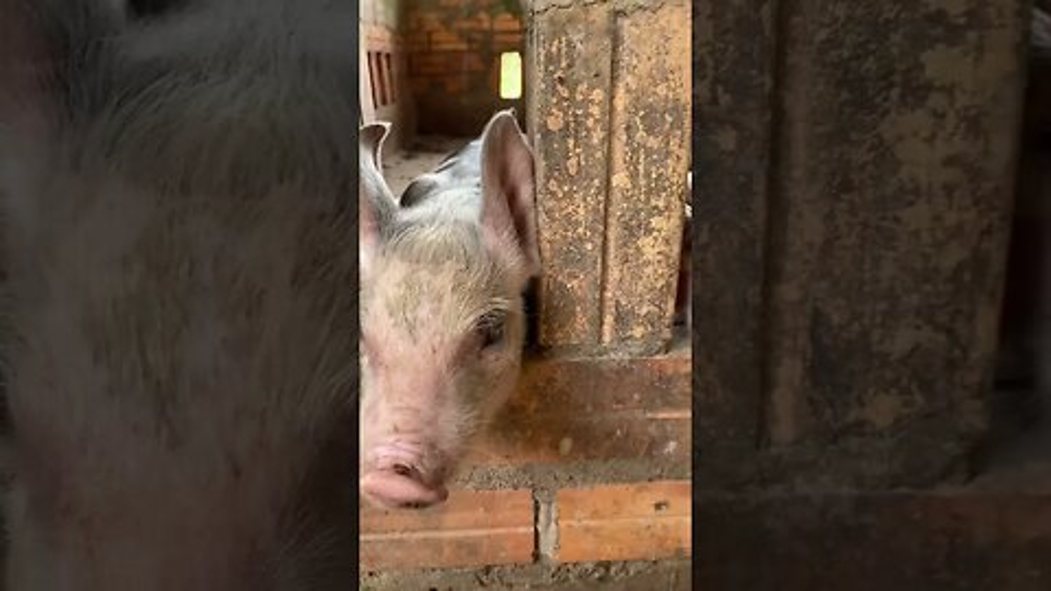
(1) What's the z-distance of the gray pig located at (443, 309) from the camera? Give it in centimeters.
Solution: Estimated at 129.0 cm.
